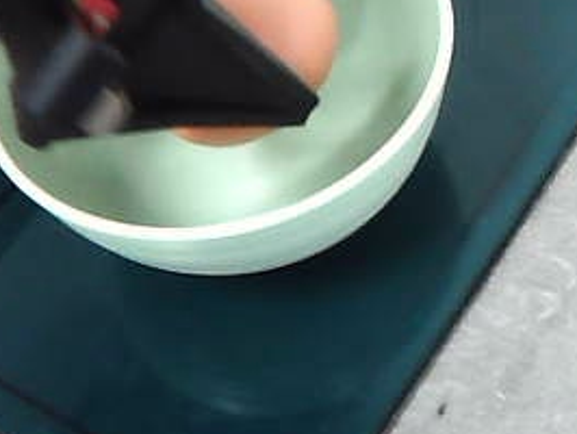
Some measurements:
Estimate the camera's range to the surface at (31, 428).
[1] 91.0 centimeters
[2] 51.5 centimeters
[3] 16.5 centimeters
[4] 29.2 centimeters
4
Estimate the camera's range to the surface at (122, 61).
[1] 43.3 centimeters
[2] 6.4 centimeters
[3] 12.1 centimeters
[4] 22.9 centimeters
4
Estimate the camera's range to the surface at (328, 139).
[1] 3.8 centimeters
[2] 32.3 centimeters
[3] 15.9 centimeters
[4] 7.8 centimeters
2
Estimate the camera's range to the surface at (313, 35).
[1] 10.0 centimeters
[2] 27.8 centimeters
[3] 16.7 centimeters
2
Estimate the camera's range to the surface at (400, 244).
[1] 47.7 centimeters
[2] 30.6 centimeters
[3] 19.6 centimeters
2
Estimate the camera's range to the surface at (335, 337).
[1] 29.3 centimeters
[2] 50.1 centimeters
1
